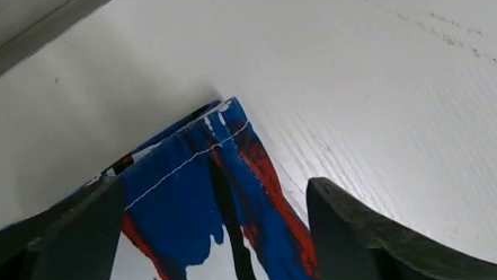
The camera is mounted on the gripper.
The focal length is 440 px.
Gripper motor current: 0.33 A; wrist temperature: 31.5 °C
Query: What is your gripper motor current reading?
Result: My gripper motor current reads 0.33 A.
Query: Tell me the distance from the camera to the hem at pixel (x=186, y=147). A rough figure will do.
Result: 21 centimetres
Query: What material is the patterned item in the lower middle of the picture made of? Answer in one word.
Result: Fabric
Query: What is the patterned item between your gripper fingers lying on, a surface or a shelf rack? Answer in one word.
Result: Surface
Query: hmm, the hem at pixel (x=186, y=147)... left of my hand or right?
Result: left
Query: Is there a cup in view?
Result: No, there is no cup in view.
